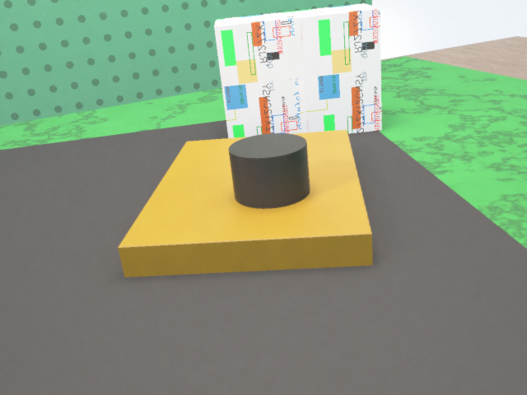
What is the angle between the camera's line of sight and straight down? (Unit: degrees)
67
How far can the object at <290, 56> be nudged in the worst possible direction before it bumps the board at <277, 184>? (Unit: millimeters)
33
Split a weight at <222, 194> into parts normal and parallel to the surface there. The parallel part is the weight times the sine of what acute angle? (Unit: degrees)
0
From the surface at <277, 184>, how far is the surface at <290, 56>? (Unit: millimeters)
192
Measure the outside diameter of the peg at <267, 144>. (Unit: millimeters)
47
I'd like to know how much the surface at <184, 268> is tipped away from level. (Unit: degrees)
90
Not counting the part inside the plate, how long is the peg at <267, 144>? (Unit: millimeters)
31
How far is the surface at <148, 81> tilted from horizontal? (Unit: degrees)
90
